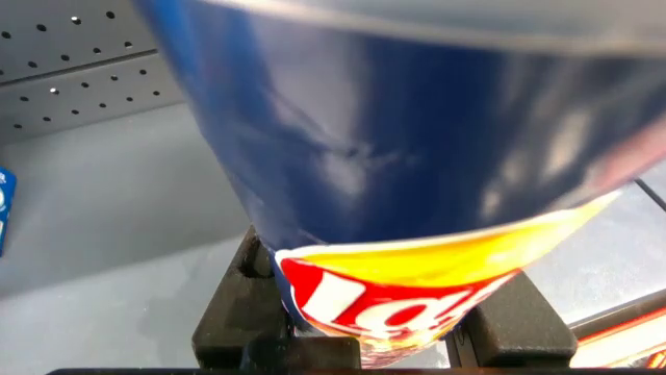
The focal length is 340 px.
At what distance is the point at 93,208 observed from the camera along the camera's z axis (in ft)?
0.847

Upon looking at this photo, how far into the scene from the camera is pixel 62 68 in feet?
0.940

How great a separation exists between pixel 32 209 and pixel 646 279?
1.465 feet

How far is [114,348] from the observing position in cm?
20.5

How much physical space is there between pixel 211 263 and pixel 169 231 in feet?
0.142

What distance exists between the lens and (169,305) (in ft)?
0.718

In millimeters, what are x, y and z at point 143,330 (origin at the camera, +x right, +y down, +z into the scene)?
(-119, 86, 211)

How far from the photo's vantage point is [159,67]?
0.311 meters

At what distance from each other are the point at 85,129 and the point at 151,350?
0.211 m

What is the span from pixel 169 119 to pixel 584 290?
1.155ft

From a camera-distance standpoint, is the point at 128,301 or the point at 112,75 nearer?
the point at 128,301

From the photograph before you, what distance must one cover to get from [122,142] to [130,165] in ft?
0.095

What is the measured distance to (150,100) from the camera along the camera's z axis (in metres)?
0.321

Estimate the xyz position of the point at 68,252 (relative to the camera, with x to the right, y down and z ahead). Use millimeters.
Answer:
(-188, 43, 239)

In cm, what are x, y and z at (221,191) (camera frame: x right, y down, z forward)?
(-8.8, -0.1, 26.6)

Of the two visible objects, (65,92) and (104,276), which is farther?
(65,92)

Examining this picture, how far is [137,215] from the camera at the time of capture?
10.02 inches

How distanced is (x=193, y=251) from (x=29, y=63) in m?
0.215

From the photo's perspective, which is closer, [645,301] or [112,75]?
[645,301]

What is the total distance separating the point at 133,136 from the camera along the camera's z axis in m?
0.297

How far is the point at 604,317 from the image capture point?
21.5 cm
